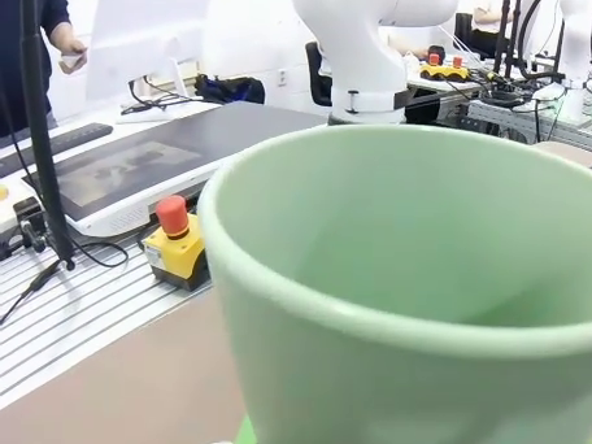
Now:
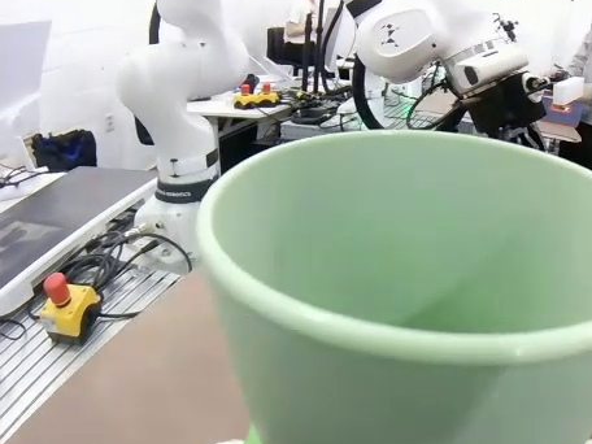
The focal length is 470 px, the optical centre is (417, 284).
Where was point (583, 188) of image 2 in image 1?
moved
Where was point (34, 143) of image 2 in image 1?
[197, 83]
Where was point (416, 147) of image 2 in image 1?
moved
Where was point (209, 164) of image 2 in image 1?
[397, 106]
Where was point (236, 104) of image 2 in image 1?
[423, 73]
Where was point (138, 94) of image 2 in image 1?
[318, 8]
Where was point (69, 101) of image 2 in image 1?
[241, 49]
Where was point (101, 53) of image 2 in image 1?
[281, 8]
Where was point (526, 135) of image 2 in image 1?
out of view
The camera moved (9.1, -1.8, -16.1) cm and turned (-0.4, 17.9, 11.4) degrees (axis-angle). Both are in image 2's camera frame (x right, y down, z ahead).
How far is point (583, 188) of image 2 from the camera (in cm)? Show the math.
Match in image 1: it moved, so can't triangulate
Estimated depth: about 10.1 cm
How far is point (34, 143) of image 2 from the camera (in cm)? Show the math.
Match in image 1: (197, 83)
Lens distortion: too large to triangulate
Estimated depth: about 174.9 cm
